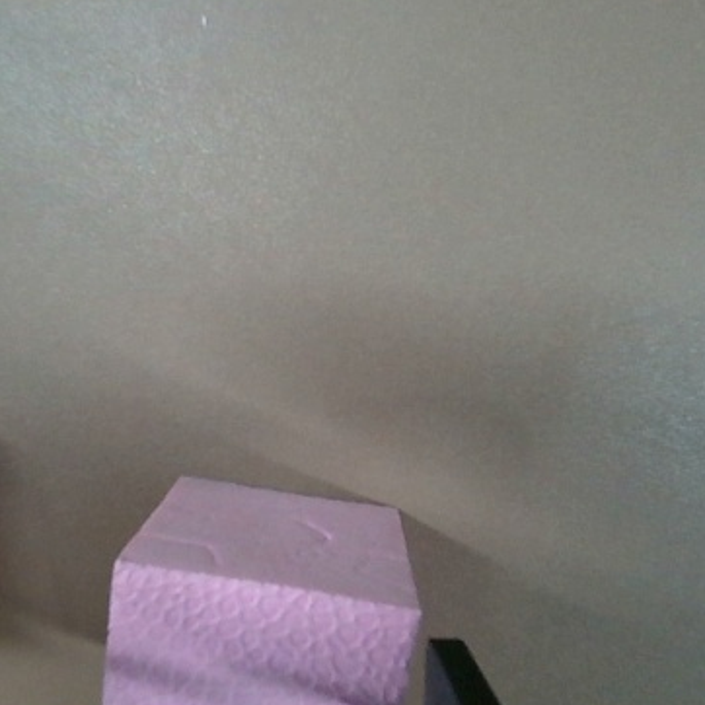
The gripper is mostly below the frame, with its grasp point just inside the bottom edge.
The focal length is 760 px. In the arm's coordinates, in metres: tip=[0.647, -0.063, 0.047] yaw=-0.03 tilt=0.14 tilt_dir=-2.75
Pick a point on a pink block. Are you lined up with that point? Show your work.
Pink block: at (265, 606)
Spot straight below the gripper: (204, 677)
Offset right in the image: about 0.015 m
Offset up in the image: about 0.022 m
Image right, in the arm's axes = (cos(yaw), sin(yaw)) = (cos(-0.03), sin(-0.03)) = (1.000, -0.030)
Image up, in the arm's axes = (-sin(yaw), cos(yaw)) = (0.030, 1.000)
Move = offset right * image right + offset up * image up = 0.015 * (1.000, -0.030) + 0.022 * (0.030, 1.000) = (0.016, 0.022) m
Target = tip + move = (0.647, -0.063) + (0.016, 0.022) = (0.663, -0.041) m
Length of the move = sqrt(0.016^2 + 0.022^2) = 0.027 m
Lined up (within 0.02 m)? 0.027 >= 0.02, so no
